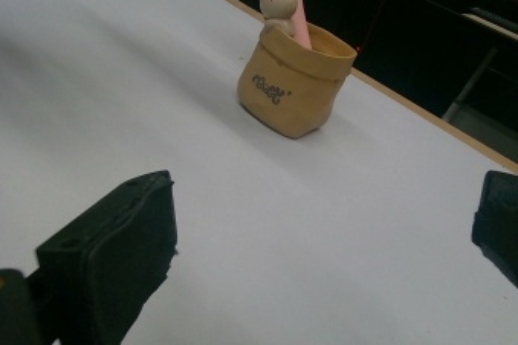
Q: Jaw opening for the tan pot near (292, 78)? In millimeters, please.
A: 76
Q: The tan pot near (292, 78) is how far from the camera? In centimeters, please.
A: 25.2
